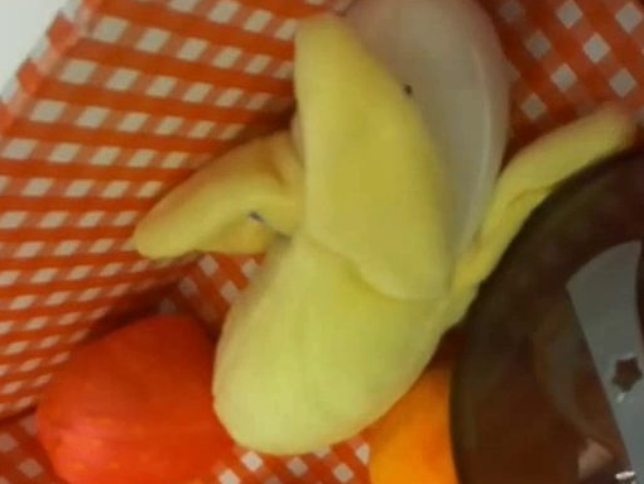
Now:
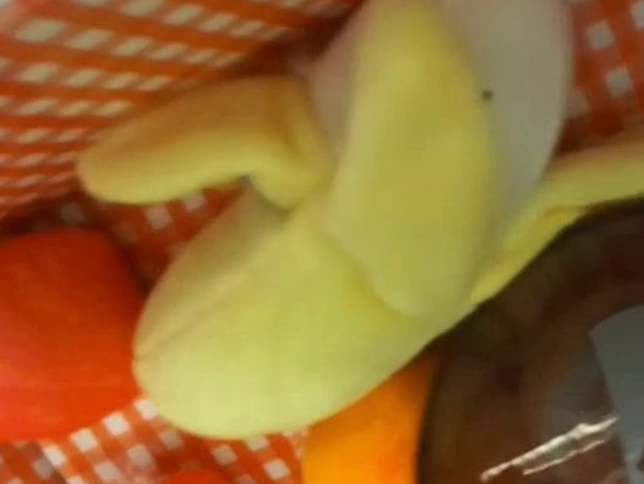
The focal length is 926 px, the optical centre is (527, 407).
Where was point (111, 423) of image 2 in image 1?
[225, 480]
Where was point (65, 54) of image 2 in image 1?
[80, 134]
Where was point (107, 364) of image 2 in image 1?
[196, 411]
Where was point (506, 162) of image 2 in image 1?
[449, 147]
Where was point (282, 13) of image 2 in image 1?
[252, 79]
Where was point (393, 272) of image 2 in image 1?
[374, 261]
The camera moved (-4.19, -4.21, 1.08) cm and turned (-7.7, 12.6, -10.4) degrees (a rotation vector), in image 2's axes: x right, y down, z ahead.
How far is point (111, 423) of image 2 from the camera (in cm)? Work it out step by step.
Match in image 1: (225, 480)
Lens distortion: small
With the camera's turn undone = (225, 480) rotated by (7.7, -12.6, 10.4) degrees = (-20, 275)
Shift in y = 275 - 423 = -148 px
Pixels from centre = 275 - 407 = -132 px
Depth = (focal length * move down - pixels from centre * move ahead) / shift = (926 * (-4.21) - (-132) * 1.08) / (-148) = (-3898.46 - (-142.56)) / (-148) = -3755.9 / (-148) = 25.4 cm
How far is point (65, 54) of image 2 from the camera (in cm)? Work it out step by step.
Match in image 1: (80, 134)
Lens distortion: small
With the camera's turn undone = (80, 134) rotated by (7.7, -12.6, 10.4) degrees = (-159, -176)
Shift in y = -176 - 54 = -230 px
Pixels from centre = -176 - 407 = -583 px
Depth = (focal length * move down - pixels from centre * move ahead) / shift = (926 * (-4.21) - (-583) * 1.08) / (-230) = (-3898.46 - (-629.64)) / (-230) = -3268.82 / (-230) = 14.2 cm
